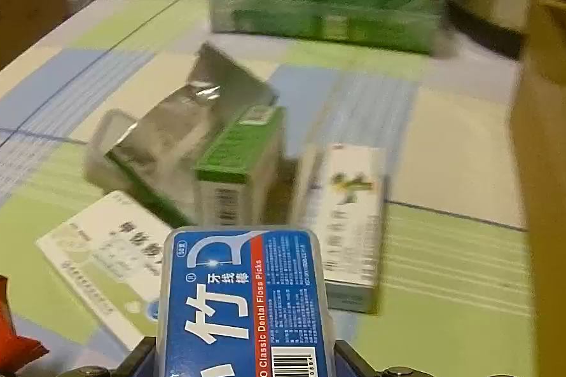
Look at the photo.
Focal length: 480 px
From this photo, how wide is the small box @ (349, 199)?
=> approx. 4.1 centimeters
